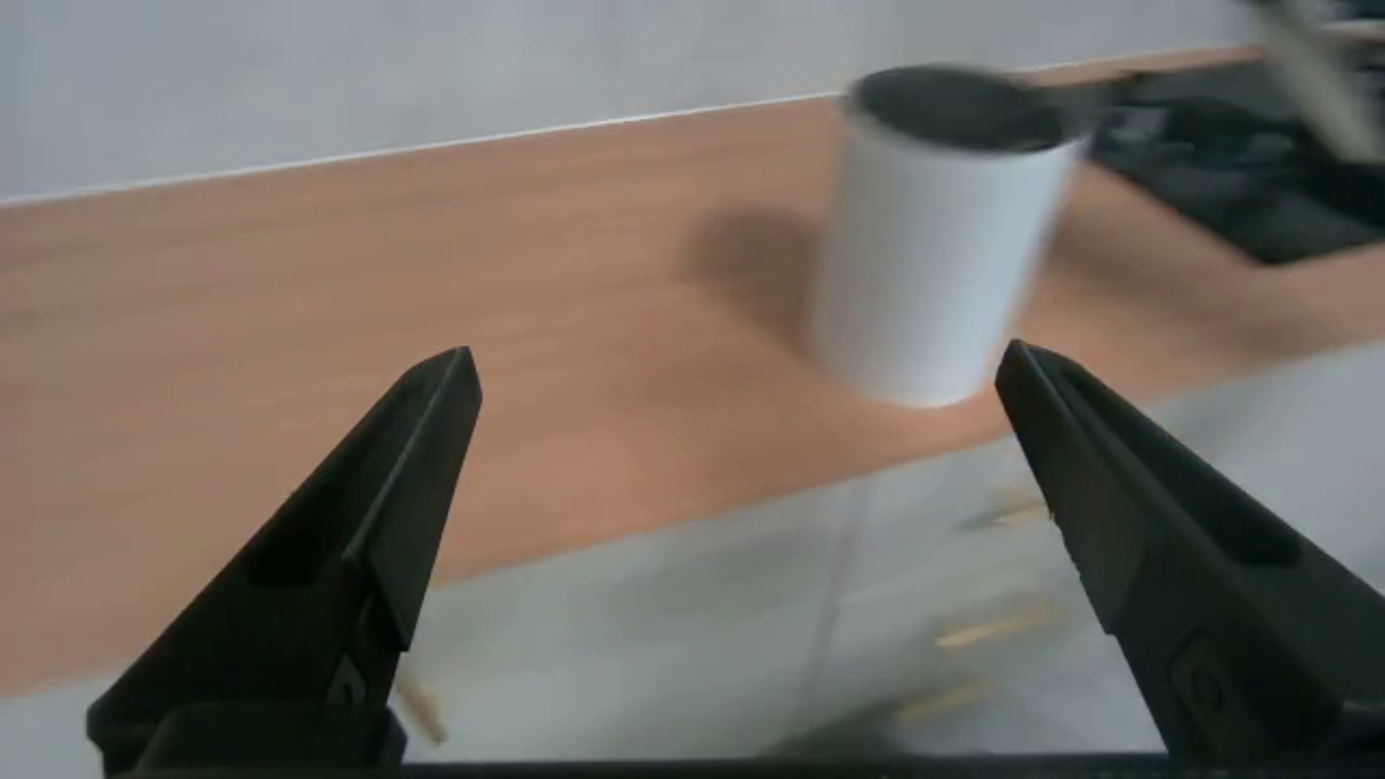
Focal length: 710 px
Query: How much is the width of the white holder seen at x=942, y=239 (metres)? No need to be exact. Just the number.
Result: 0.13
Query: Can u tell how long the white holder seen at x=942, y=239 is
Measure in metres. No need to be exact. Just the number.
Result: 0.23
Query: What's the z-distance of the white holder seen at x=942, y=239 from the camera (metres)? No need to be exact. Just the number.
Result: 0.41
